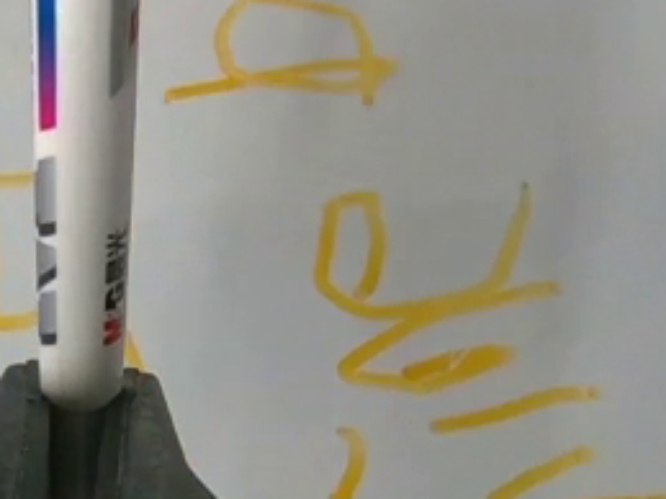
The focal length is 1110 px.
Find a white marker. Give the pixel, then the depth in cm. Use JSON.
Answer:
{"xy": [86, 27], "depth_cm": 9.9}

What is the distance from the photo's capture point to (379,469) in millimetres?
271

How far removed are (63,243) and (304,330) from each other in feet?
0.56

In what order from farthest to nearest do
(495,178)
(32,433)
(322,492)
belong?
(495,178) → (322,492) → (32,433)

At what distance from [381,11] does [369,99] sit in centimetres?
2.6

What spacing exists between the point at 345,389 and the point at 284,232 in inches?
1.68

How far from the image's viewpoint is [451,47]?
0.30 m

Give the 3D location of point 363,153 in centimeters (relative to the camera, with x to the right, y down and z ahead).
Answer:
(0.7, -2.5, 29.3)

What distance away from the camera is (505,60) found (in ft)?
0.99

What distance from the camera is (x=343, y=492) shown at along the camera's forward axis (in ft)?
0.88

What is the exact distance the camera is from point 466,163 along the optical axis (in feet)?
0.96

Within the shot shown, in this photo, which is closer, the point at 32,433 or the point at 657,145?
the point at 32,433

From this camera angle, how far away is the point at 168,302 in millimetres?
279

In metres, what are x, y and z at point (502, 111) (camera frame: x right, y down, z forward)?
(0.042, -0.035, 0.299)

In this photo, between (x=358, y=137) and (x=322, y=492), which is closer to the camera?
(x=322, y=492)

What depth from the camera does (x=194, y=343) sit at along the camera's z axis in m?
0.28

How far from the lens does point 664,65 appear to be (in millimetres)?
305
